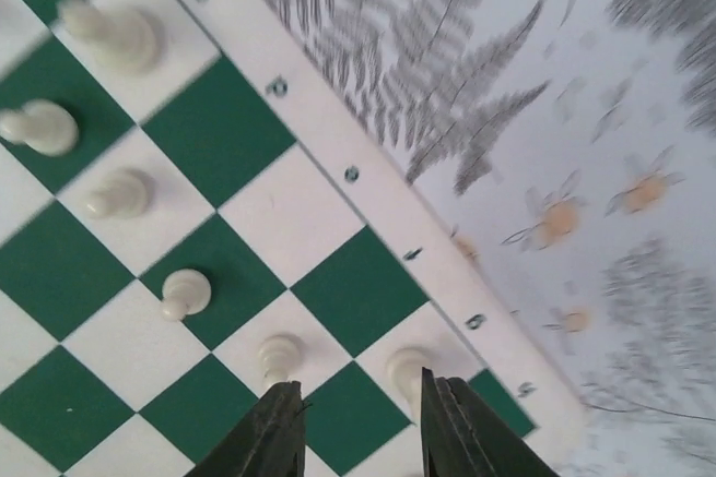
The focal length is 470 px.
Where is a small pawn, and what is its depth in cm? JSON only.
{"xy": [117, 34], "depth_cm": 14.5}
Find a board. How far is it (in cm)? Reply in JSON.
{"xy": [72, 396], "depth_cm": 16.9}
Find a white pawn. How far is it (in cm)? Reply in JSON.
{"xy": [40, 127], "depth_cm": 13.7}
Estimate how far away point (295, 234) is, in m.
0.17
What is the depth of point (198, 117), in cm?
15.4
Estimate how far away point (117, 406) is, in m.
0.17
